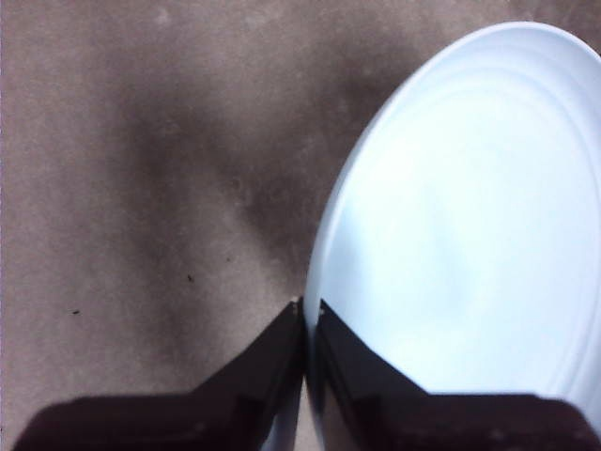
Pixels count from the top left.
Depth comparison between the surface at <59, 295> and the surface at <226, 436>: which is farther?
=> The surface at <59, 295>
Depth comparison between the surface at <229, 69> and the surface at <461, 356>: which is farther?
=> The surface at <229, 69>
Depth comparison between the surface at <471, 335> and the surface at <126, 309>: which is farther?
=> The surface at <126, 309>
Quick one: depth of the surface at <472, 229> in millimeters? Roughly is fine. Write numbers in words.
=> One hundred eighty-three millimetres
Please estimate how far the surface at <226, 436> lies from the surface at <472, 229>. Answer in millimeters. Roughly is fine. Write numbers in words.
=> One hundred fifty-five millimetres
